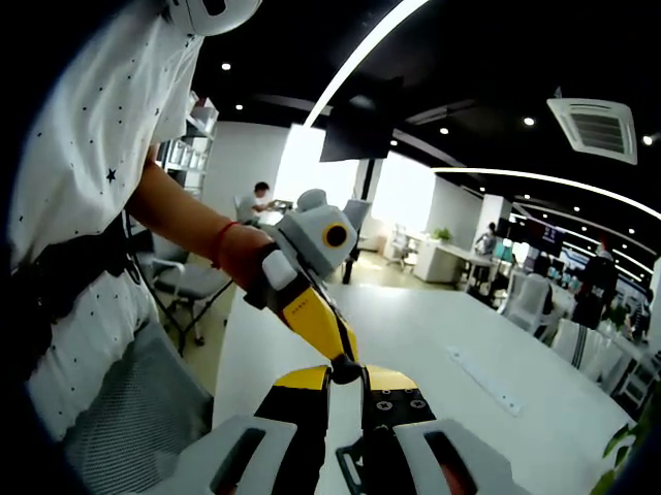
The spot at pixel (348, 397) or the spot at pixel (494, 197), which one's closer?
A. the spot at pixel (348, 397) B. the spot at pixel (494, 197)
A
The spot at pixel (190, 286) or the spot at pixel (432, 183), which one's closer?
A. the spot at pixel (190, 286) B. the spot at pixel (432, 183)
A
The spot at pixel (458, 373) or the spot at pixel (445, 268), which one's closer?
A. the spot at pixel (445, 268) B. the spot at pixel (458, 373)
B
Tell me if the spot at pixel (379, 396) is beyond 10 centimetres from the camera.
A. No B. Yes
A
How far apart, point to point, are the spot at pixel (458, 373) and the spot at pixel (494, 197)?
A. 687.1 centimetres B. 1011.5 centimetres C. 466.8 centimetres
A
